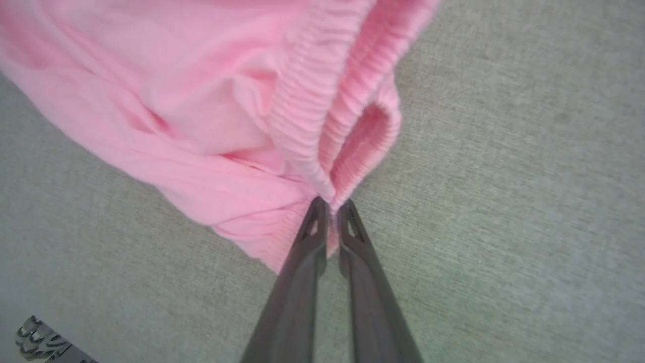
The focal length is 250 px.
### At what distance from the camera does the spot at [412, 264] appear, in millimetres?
~103 mm

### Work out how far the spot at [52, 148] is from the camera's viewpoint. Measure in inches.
~5.9 in

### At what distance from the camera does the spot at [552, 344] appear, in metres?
~0.092 m

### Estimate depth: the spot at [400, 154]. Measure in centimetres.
~10.4 cm

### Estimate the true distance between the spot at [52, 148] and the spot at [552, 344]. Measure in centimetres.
~27.8 cm

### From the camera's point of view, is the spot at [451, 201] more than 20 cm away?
no

